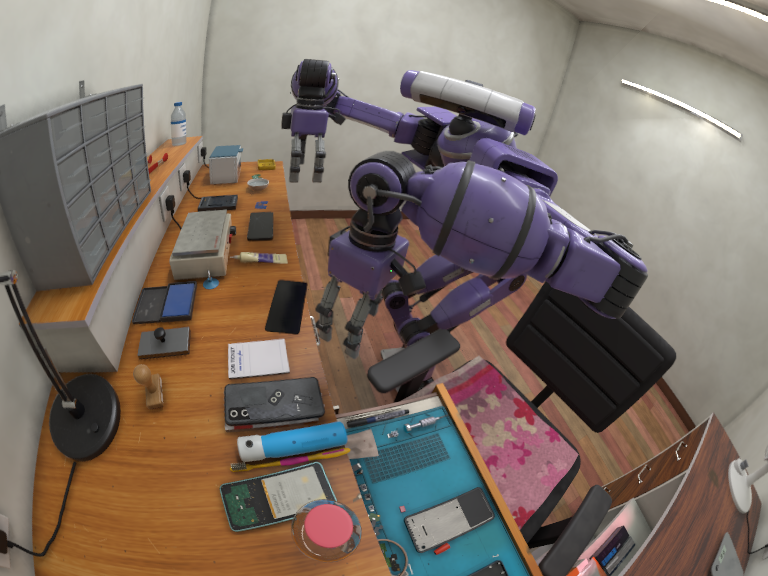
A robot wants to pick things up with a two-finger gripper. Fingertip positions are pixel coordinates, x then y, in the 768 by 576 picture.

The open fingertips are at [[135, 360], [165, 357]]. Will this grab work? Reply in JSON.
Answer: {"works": false, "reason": "misses"}

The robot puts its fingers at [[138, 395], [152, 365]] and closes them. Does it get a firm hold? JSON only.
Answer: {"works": true}

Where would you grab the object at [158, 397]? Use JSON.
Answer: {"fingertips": [[129, 381], [165, 382]]}

